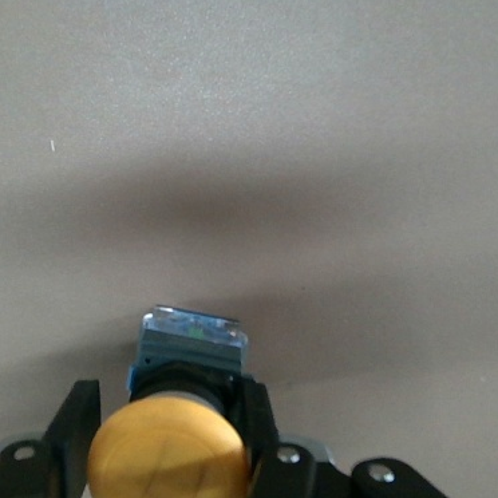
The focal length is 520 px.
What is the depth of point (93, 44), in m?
0.178
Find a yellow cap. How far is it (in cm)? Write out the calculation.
Position in the image: (166, 462)
Endpoints: (89, 469), (248, 469)
Apparent size = 248 - 89 = 159 px
True size ≈ 3.7 cm
Depth = focal length · true size / apparent size = 520 · 3.7 / 159 = 12.1 cm
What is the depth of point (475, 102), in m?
0.179
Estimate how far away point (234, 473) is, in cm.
11.9
